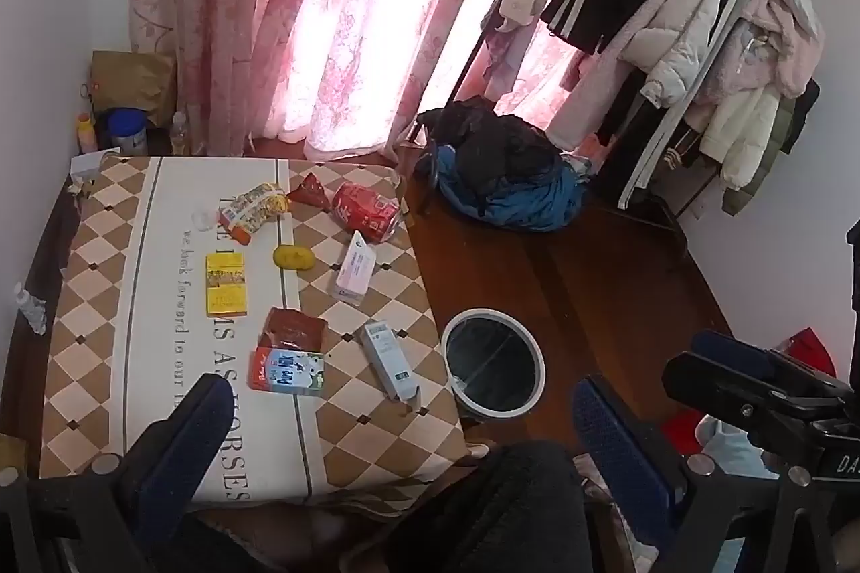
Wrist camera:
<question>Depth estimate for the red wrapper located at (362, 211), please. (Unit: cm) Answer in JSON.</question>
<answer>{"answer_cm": 65.1}</answer>
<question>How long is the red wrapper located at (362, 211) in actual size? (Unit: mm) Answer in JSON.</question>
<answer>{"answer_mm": 114}</answer>
